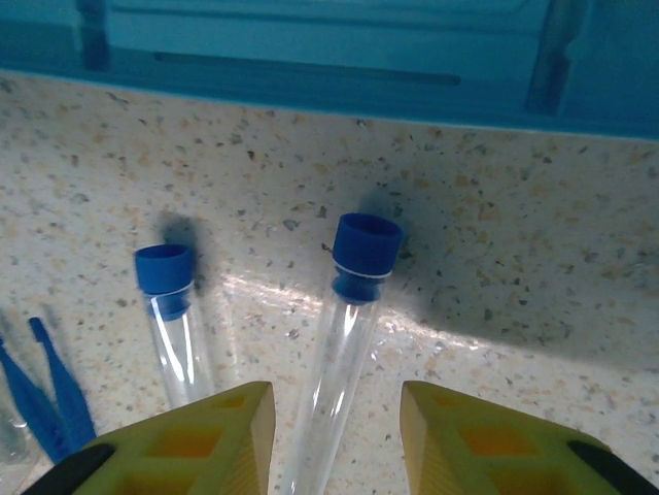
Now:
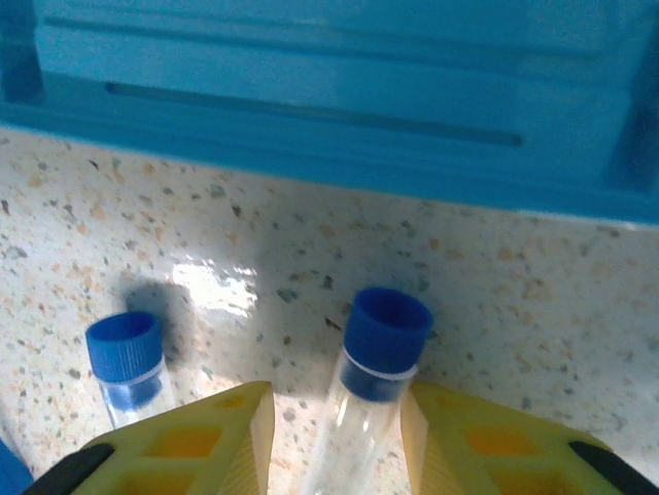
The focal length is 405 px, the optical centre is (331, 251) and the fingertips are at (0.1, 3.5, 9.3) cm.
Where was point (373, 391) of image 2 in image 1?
[357, 291]
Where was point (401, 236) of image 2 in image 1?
[378, 169]
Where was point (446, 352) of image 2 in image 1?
[419, 269]
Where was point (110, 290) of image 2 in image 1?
[152, 227]
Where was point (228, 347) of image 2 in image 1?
[244, 272]
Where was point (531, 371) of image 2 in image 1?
[490, 285]
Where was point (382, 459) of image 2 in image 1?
[371, 372]
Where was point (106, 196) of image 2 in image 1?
[151, 147]
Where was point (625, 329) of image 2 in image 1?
[564, 243]
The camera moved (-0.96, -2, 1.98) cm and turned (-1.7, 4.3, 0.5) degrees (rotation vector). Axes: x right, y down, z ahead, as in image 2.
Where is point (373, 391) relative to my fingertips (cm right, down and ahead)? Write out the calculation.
Same point in image 1: (357, 291)
Lens distortion: small
Without the rotation = (357, 291) rotated by (1.7, -4.3, -0.5) degrees = (327, 279)
Disparity in y = 279 − 391 = -112 px
Pixels from centre = 279 − 251 = 28 px
Depth = (focal length × move down − pixels from centre × move ahead) / disparity = (405 × (-2) − 28 × 1.98) / (-112) = (-810 − 55.44) / (-112) = -865.44 / (-112) = 7.7 cm
Right of the camera = (x − centre x) × depth / focal length = (373 − 331) × 7.7 / 405 = 0.8 cm
Down from the camera = (y − centre y) × depth / focal length = (391 − 251) × 7.7 / 405 = 2.7 cm
Offset = (right, down, depth) − fingertips = (0.8, 2.7, 7.7) − (0.1, 3.5, 9.3) = (0.7, -0.8, -1.6) cm
Is that point where the fingertips would close? maybe
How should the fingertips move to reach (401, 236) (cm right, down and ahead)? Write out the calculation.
Same point in image 1: (378, 169)
Lens distortion: small
Without the rotation = (378, 169) rotated by (1.7, -4.3, -0.5) degrees = (347, 157)
Disparity in y = 157 − 236 = -79 px
Pixels from centre = 157 − 251 = -94 px
Depth = (focal length × move down − pixels from centre × move ahead) / disparity = (405 × (-2) − (-94) × 1.98) / (-79) = (-810 − (-186.12)) / (-79) = -623.88 / (-79) = 7.9 cm
Right of the camera = (x − centre x) × depth / focal length = (401 − 331) × 7.9 / 405 = 1.4 cm
Down from the camera = (y − centre y) × depth / focal length = (236 − 251) × 7.9 / 405 = -0.3 cm
Offset = (right, down, depth) − fingertips = (1.4, -0.3, 7.9) − (0.1, 3.5, 9.3) = (1.3, -3.8, -1.4) cm
Is that point where the fingertips would close? no
